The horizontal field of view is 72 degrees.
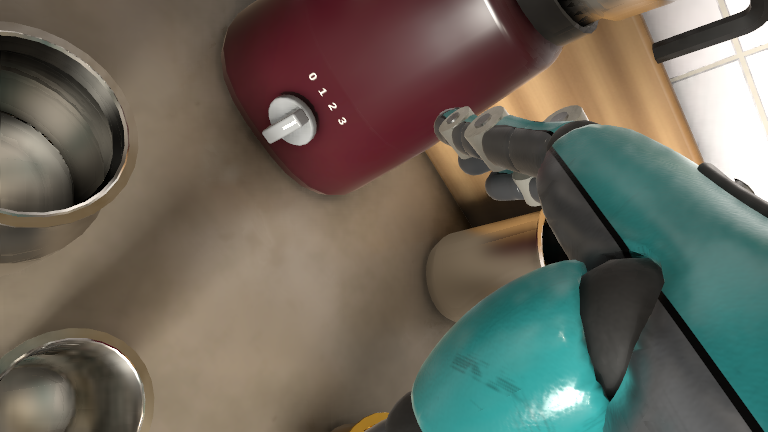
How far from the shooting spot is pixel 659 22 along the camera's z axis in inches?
17.08

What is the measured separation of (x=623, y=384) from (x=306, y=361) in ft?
1.274

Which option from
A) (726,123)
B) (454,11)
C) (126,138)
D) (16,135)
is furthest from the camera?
(726,123)

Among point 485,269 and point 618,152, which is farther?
point 485,269

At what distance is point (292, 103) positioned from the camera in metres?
0.380

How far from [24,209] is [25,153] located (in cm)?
2.8

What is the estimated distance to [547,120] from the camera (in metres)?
0.126

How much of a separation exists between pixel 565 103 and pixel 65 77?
16.11 inches

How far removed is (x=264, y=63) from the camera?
390 millimetres

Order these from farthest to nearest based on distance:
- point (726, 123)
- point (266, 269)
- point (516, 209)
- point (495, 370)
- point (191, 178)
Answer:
point (516, 209), point (726, 123), point (266, 269), point (191, 178), point (495, 370)

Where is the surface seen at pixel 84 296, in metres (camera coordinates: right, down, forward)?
(-0.178, 0.048, 0.314)

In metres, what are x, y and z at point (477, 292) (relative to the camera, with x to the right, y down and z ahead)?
(0.089, 0.073, 0.502)

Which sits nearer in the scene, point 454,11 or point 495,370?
point 495,370

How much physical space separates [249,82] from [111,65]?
9.3cm

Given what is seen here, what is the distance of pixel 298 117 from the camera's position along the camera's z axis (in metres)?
0.373

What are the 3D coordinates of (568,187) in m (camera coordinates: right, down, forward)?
(0.025, -0.004, 0.073)

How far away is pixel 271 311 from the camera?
0.405 meters

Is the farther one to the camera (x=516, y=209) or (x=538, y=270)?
(x=516, y=209)

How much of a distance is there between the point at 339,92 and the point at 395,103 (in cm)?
4.1

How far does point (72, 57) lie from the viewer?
19.4 centimetres

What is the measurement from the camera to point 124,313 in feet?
1.075

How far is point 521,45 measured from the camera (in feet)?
1.059

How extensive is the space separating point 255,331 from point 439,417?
349 mm
